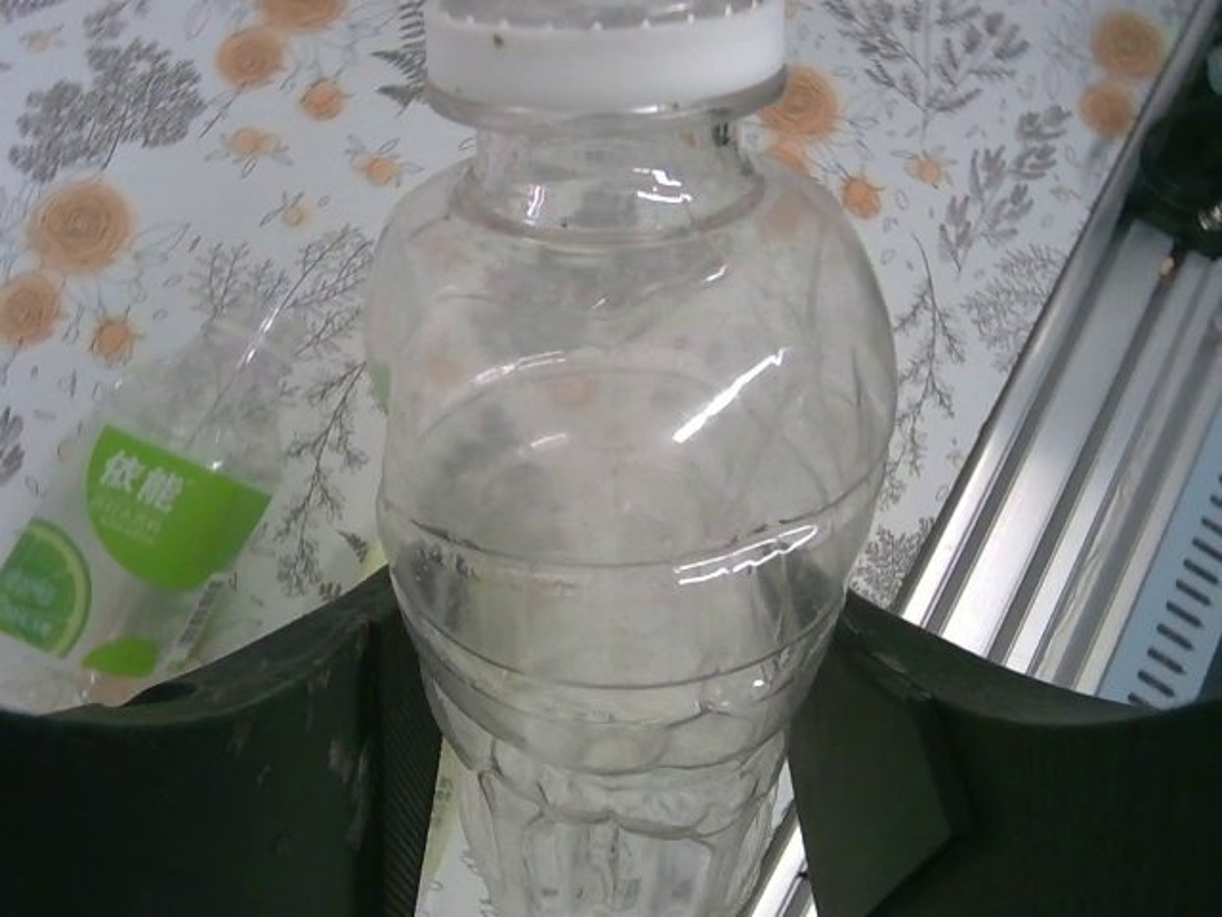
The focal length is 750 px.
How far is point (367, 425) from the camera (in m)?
0.310
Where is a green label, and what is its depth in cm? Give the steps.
Location: (176, 520)
Opposite edges: (138, 575), (187, 461)
Apparent size = √((187 − 138)² + (575 − 461)²) = 124 px
Physical size ≈ 4.0 cm
Depth = focal length × physical size / apparent size = 750 × 4.0 / 124 = 24.2 cm
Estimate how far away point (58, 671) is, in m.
0.232
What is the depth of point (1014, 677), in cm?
8.1
